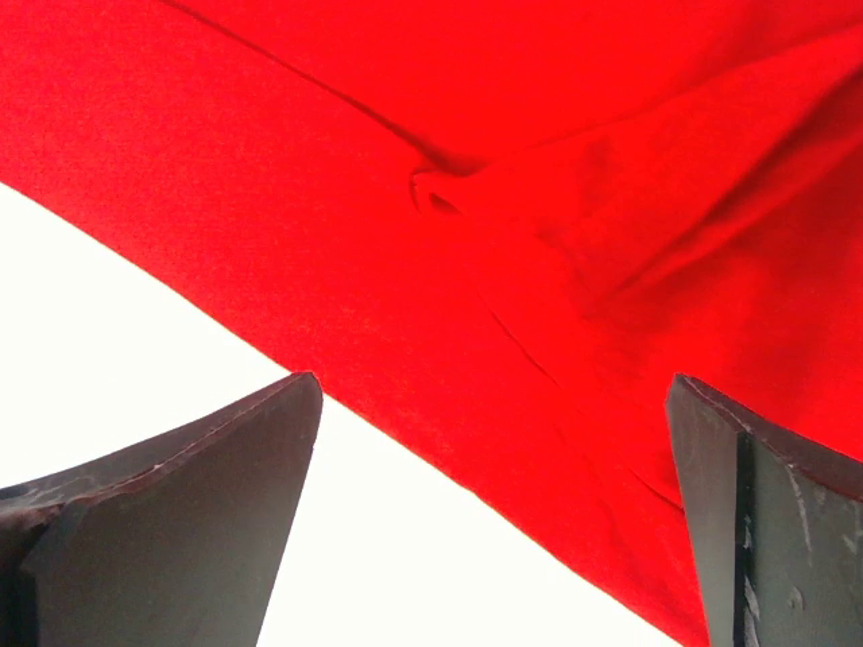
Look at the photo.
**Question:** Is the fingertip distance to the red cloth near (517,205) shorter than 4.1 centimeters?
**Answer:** No.

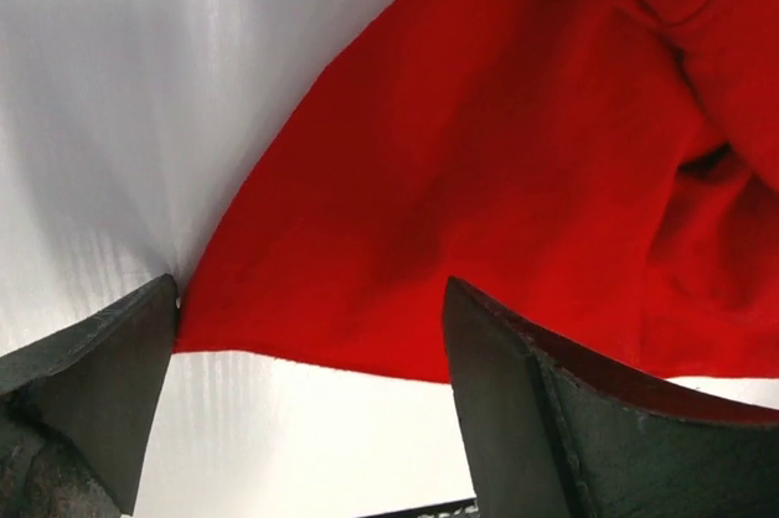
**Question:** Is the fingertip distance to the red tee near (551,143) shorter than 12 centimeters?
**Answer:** Yes.

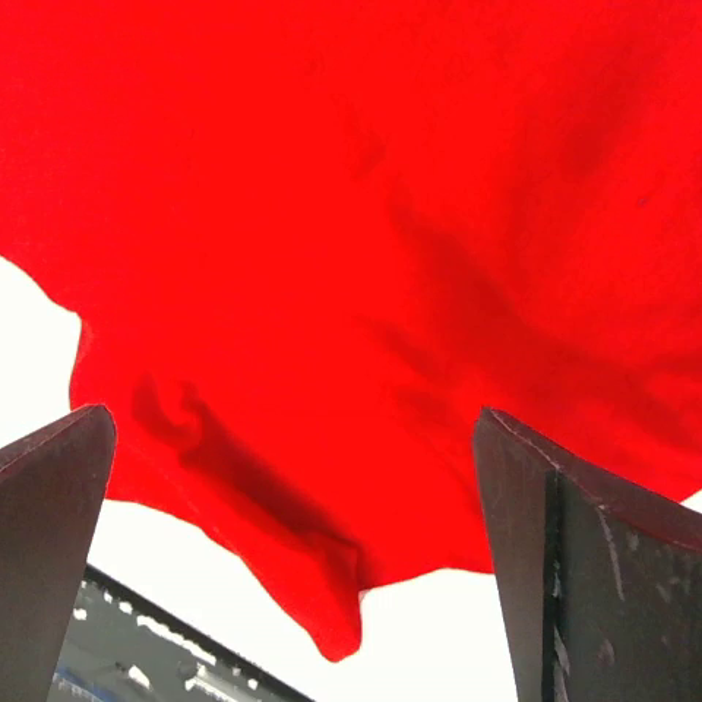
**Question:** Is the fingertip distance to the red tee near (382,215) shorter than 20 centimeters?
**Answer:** Yes.

